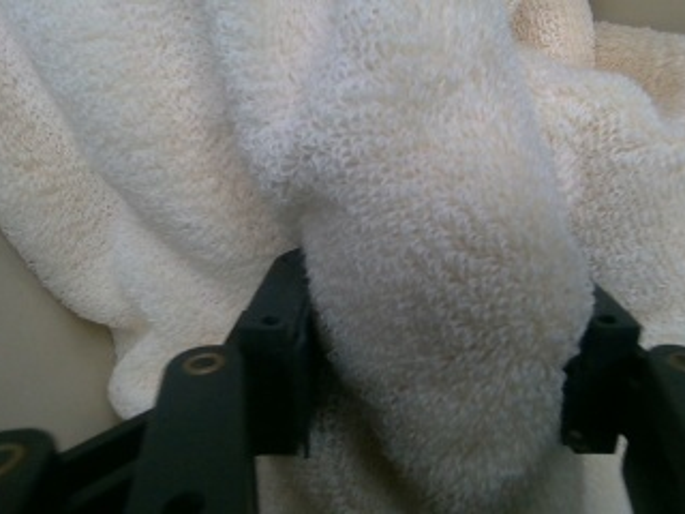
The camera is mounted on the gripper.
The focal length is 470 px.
the cream towel @ 431,322 to the point at 615,163 straight line = 5.3 cm.
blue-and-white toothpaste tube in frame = 0.
the point at 195,266 to the point at 626,219 straight line = 10.7 cm.
the point at 108,103 camera distance = 11.2 cm.
